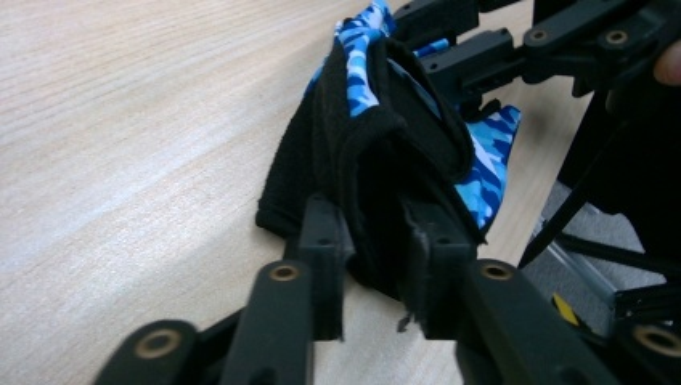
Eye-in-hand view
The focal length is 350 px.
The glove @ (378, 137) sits 8.0 cm from the camera.
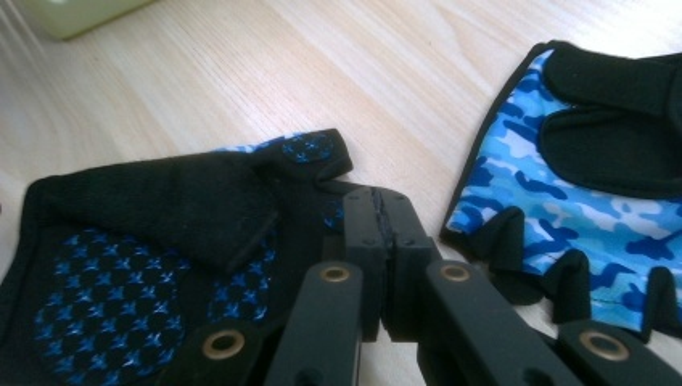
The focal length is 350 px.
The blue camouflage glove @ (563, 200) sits 12.6 cm from the camera.
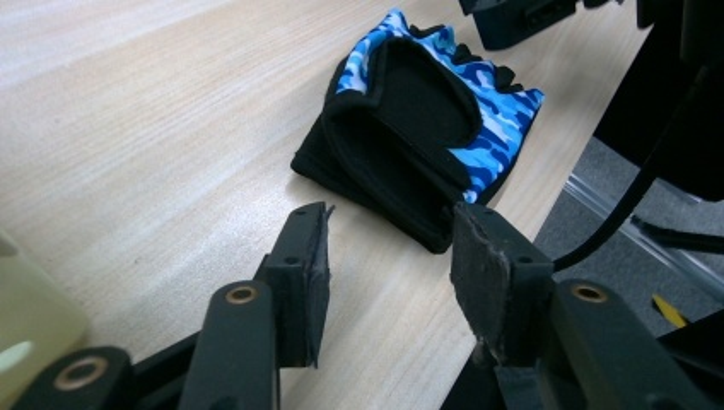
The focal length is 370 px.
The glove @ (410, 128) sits 14.2 cm from the camera.
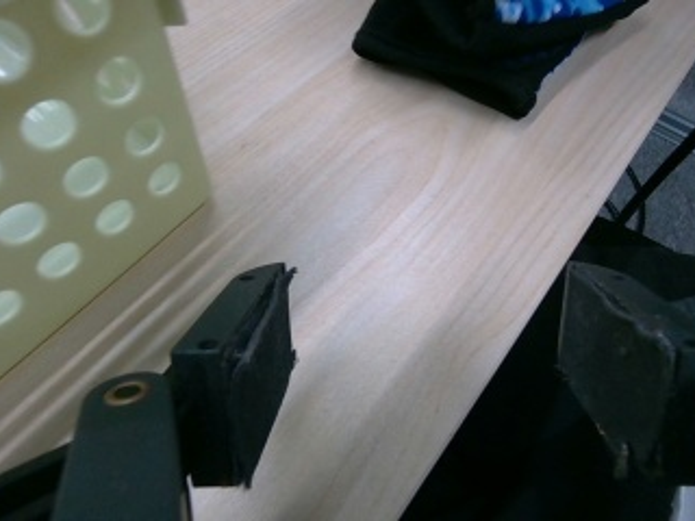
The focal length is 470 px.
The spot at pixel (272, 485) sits 10.9 cm from the camera.
